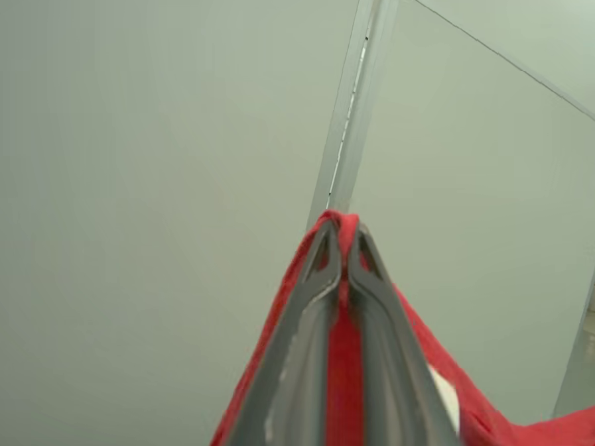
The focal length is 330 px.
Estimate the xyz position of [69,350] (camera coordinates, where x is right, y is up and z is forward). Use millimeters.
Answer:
(-305, -172, 456)

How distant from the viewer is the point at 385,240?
62.1cm

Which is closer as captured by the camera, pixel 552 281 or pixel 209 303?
pixel 209 303

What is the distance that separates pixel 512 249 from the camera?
0.742 meters

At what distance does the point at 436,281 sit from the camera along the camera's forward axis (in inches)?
26.62

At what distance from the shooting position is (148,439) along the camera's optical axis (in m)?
0.516

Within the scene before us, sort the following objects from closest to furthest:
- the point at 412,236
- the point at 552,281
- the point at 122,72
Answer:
the point at 122,72 → the point at 412,236 → the point at 552,281

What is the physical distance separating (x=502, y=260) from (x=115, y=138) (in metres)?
0.802

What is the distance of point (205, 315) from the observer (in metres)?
0.520

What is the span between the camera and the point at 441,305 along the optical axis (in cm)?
70.1

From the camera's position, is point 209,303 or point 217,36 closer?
point 217,36

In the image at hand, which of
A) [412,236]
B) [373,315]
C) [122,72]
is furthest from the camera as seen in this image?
[412,236]

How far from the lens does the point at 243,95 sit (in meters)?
0.482

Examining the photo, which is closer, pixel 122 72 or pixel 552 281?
pixel 122 72

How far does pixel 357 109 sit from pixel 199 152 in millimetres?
270

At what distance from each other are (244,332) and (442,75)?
0.595 m

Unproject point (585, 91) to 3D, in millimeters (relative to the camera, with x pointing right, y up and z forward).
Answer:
(750, 344, 750)

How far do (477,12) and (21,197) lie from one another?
803 millimetres

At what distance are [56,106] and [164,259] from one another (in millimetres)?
232

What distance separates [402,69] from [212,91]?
1.101ft

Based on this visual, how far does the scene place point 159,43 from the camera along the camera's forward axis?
430 mm

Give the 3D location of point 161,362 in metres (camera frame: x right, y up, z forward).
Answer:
(-0.203, -0.210, 0.506)

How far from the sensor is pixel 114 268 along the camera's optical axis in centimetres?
46.0
